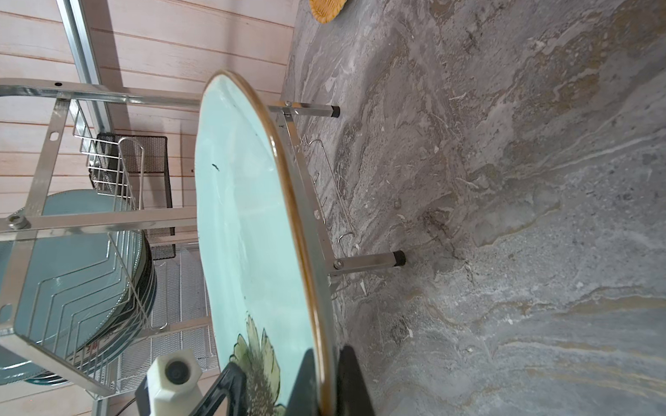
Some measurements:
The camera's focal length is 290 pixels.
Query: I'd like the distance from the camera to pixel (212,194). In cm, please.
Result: 19.3
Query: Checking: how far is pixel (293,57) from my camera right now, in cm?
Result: 59.1
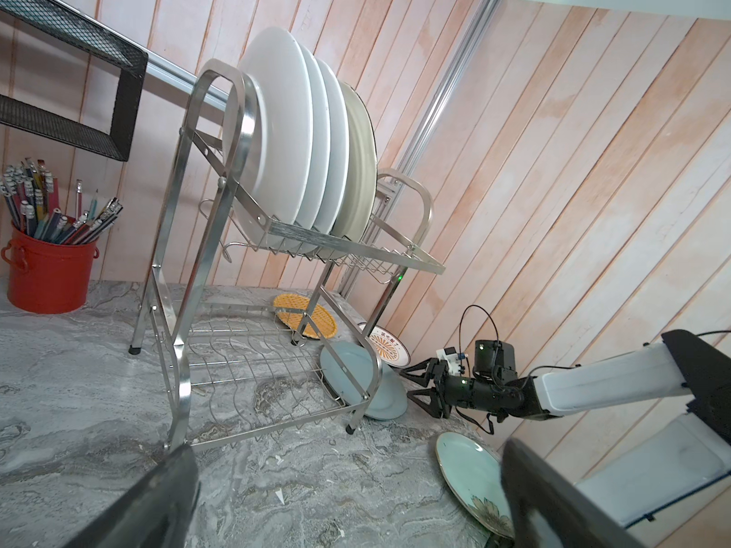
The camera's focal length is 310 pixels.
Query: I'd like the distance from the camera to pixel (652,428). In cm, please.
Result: 65.8
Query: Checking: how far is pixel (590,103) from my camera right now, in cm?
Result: 76.7
